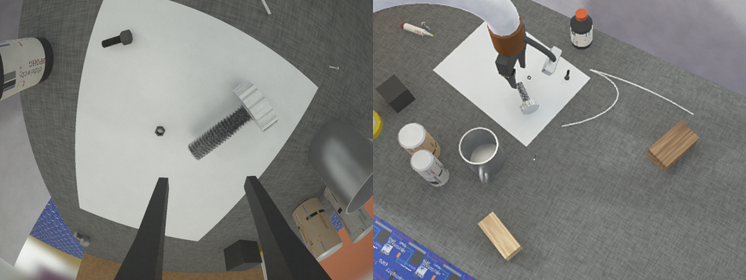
Operator: please estimate depth for the nut near [157, 133]
Robot: Around 7.1 inches
Operator: I want the one farther from the camera, the bolt near [236, 120] or the cube near [242, 256].
Robot: The cube
Operator: Depth to the can near [316, 229], please.
Robot: Around 7.8 inches
Operator: Can you tell how far the point at [313, 142] is from the camera?
Robot: Around 7.3 inches
Operator: What's the distance to the point at [176, 17] from the camera position?
Robot: Around 4.8 inches
Operator: Can you estimate how far the bolt near [236, 120] is from the can near [316, 229]?
Robot: Around 10.2 inches
